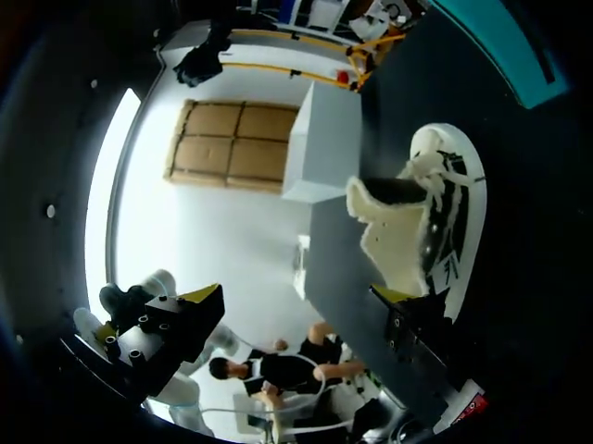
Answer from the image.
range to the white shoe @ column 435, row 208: 13.5 centimeters
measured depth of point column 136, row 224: 139.2 centimeters
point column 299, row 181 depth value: 43.7 centimeters
